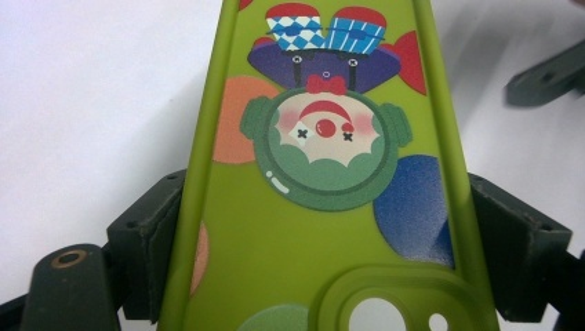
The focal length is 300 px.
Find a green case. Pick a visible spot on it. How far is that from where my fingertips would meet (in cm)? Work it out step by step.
Where the fingertips would meet: at (317, 185), depth ≈ 11.4 cm
Green case: at (327, 243), depth ≈ 6.8 cm
Ahead = object depth − fingertip depth = 6.8 − 11.4 = -4.6 cm
Right of the fingertips ≈ -0.2 cm
Down from the fingertips ≈ 1.0 cm
Straight-line distance = √(ahead² + right² + down²) = √((-4.6)² + (-0.2)² + 1.0²) = 4.7 cm
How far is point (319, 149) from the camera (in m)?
0.076
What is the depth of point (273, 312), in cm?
6.3
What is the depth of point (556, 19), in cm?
22.8
